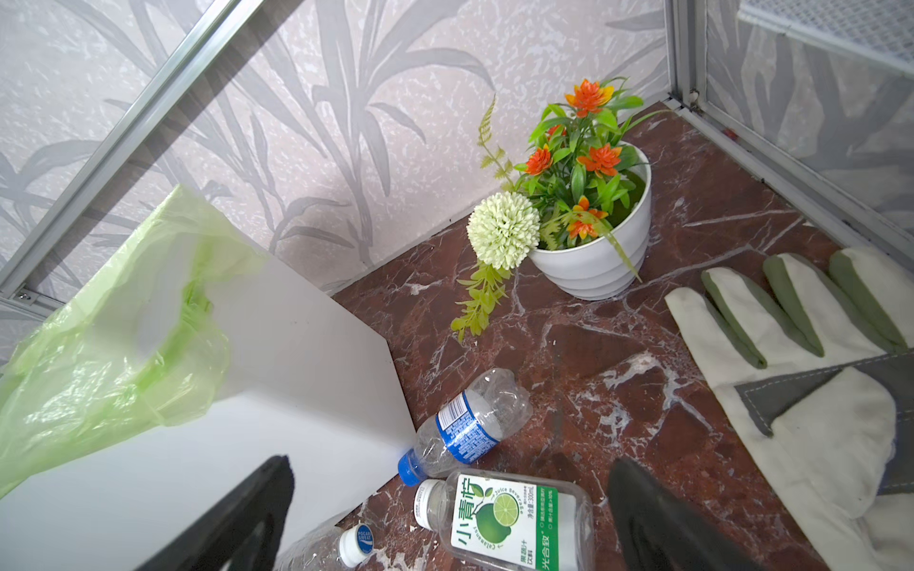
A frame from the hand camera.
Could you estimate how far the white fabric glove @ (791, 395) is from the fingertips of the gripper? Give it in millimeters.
289 millimeters.
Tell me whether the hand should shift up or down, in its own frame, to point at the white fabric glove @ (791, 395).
Down.
